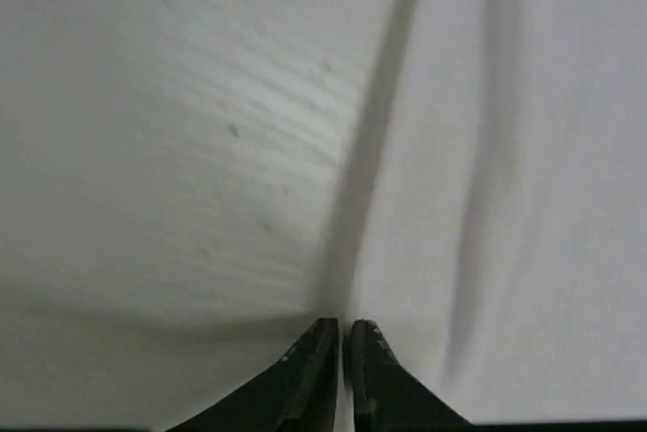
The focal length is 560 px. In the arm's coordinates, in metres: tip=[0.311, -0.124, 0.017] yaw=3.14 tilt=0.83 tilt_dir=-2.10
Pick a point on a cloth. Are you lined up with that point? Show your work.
Cloth: pixel (595, 222)
Going straight down, the gripper lands at: (342, 332)
Gap right in the picture ≈ 0.094 m
Gap up in the picture ≈ 0.024 m
Picture right, in the arm's axes = (cos(yaw), sin(yaw)) = (cos(3.14), sin(3.14)) = (-1.000, 0.002)
Picture up, in the arm's axes = (-sin(yaw), cos(yaw)) = (-0.002, -1.000)
Move = gap right × picture right + gap up × picture up = 0.094 × (-1.000, 0.002) + 0.024 × (-0.002, -1.000) = (-0.094, -0.024) m
Target = tip + move = (0.311, -0.124) + (-0.094, -0.024) = (0.217, -0.148) m
Distance to move = √((-0.094)² + (-0.024)²) = 0.097 m
Lined up (within 0.02 m)? 0.097 ≥ 0.02, so no
